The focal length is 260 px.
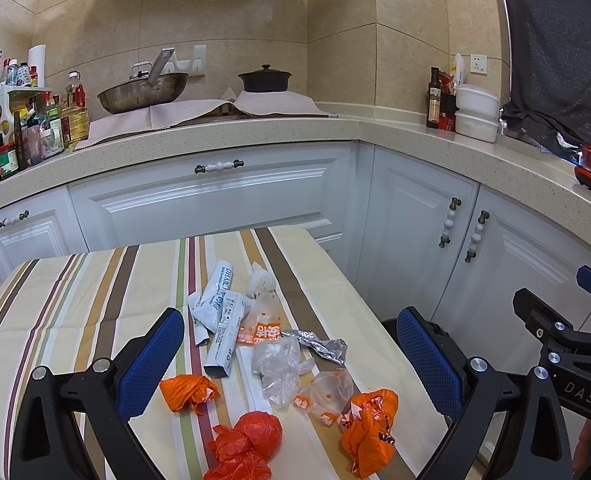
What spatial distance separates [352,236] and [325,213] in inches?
5.71

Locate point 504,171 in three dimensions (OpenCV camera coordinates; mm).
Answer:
(369, -119, 335)

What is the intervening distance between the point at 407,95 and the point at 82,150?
3.363 ft

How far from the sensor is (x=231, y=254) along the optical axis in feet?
1.526

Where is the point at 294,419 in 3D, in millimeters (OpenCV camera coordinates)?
(0, 177, 211)

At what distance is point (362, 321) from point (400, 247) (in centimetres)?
41.7

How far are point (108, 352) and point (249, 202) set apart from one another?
0.500m

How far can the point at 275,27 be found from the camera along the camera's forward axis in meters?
0.896

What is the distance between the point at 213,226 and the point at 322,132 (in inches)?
14.92

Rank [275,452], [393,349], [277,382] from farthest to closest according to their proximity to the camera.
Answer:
[393,349] → [277,382] → [275,452]

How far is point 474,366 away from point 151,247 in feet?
1.803

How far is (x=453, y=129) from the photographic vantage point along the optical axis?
789 mm

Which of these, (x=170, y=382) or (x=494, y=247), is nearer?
(x=170, y=382)

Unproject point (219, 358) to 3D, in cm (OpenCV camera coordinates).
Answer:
(-7.9, 12.3, 24.3)

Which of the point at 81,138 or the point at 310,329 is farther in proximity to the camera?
the point at 81,138

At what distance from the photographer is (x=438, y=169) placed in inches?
19.76

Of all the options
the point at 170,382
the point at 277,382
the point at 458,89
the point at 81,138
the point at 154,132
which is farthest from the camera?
the point at 458,89

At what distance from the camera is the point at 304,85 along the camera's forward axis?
110.5cm

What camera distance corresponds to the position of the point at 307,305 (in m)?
0.356

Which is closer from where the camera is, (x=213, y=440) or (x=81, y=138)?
(x=213, y=440)

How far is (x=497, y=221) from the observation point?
0.396m

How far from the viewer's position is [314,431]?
7.86 inches

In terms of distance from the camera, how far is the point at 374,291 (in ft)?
2.727
